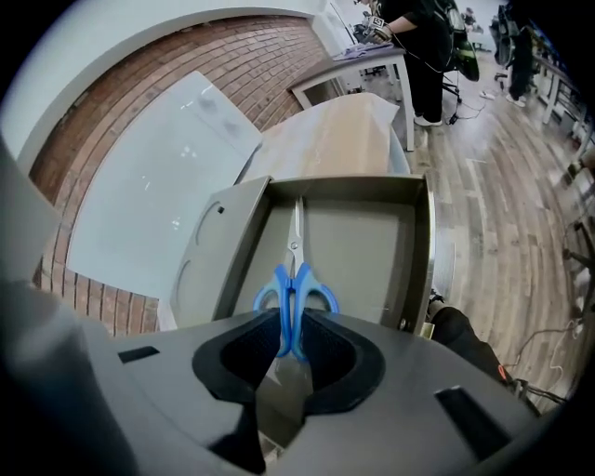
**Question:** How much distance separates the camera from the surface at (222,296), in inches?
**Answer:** 5.0 inches.

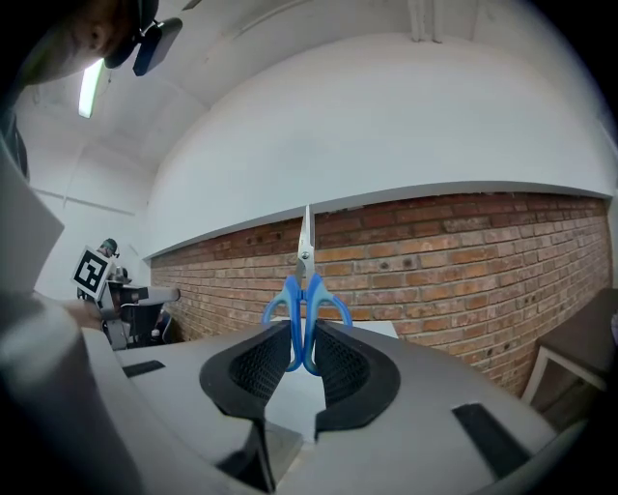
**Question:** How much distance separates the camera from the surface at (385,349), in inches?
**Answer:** 2.4 inches.

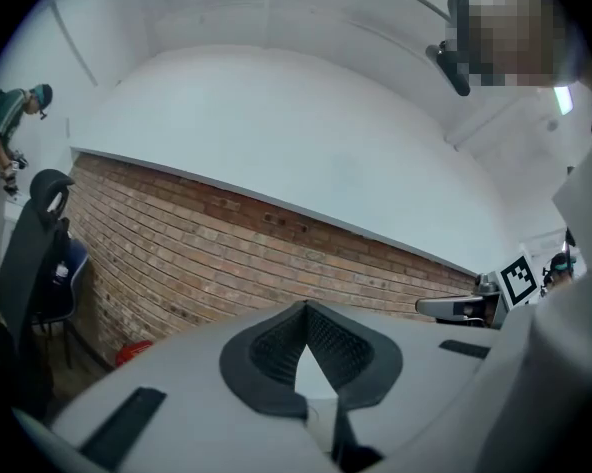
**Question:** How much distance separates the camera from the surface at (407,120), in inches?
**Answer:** 38.2 inches.

